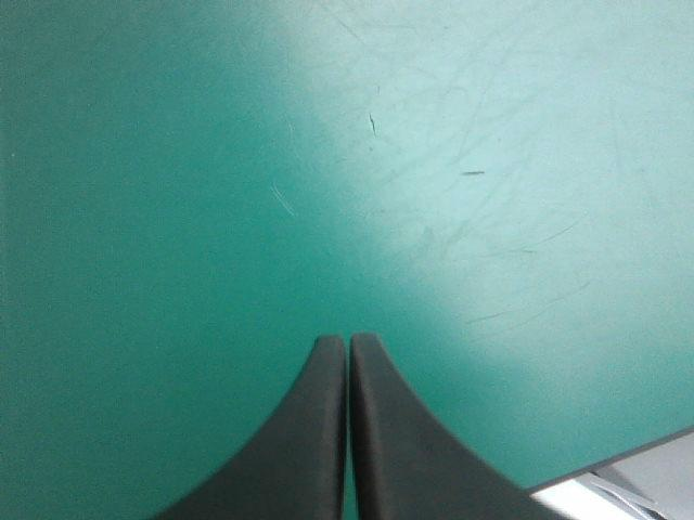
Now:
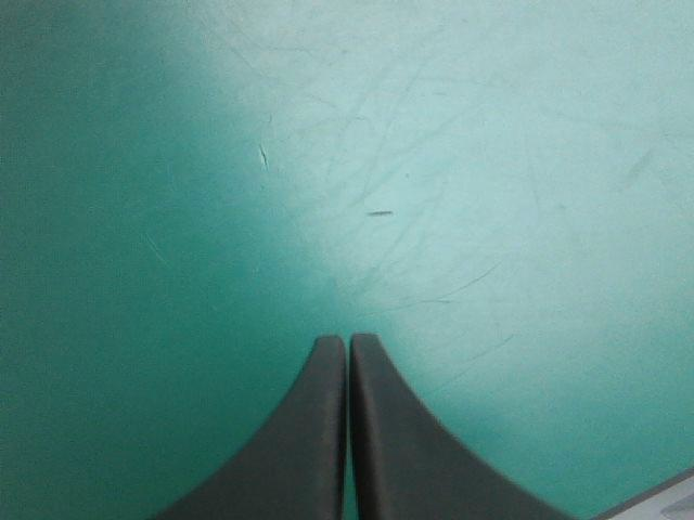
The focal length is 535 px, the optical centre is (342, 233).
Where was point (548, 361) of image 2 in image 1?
[621, 305]
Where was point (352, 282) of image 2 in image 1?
[447, 232]
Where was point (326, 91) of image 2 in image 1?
[428, 64]
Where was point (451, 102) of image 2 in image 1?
[542, 73]
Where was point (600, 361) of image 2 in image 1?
[669, 307]
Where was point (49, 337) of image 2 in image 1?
[196, 269]
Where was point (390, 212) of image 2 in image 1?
[483, 172]
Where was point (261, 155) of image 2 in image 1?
[370, 121]
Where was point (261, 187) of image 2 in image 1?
[369, 149]
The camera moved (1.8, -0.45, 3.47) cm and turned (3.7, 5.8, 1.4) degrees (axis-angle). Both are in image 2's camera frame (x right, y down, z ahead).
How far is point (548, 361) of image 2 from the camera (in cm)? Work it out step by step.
Match in image 1: (621, 305)
Lens distortion: small
Corrected for the turn = (621, 305) rotated by (-3.7, -5.8, -1.4) degrees = (560, 330)
Shift in y = 330 - 361 = -31 px
Pixels from centre = 330 - 233 = 97 px
Depth = (focal length * move down - pixels from centre * move ahead) / shift = (535 * (-0.45) - 97 * 3.47) / (-31) = (-240.75 - 336.59) / (-31) = -577.34 / (-31) = 18.6 cm
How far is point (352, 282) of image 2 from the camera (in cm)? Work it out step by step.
Match in image 1: (447, 232)
Lens distortion: small
Corrected for the turn = (447, 232) rotated by (-3.7, -5.8, -1.4) degrees = (392, 265)
Shift in x = 392 - 352 = 40 px
Pixels from centre = 392 - 342 = 50 px
Depth = (focal length * move right - pixels from centre * move ahead) / shift = (535 * 1.8 - 50 * 3.47) / 40 = (963 - 173.5) / 40 = 789.5 / 40 = 19.7 cm
